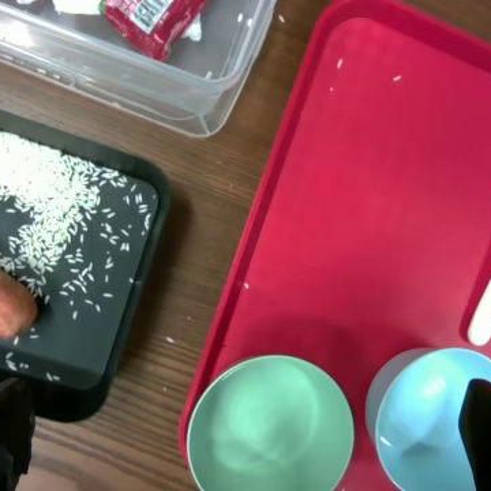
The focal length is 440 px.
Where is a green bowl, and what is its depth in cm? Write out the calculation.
Pixel: (272, 435)
Endpoints: (190, 423), (352, 423)
Span in pixels = 352 − 190 = 162 px
True span ≈ 12.0 cm
Depth = focal length × true span / span in pixels = 440 × 12.0 / 162 = 32.6 cm
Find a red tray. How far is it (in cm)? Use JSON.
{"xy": [427, 116], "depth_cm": 37.4}
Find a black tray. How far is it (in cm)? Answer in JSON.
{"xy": [66, 403], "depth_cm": 32.7}
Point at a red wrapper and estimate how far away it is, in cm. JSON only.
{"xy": [150, 21], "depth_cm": 30.7}
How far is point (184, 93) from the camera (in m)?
0.327
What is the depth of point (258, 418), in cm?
35.0
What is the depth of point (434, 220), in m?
0.376
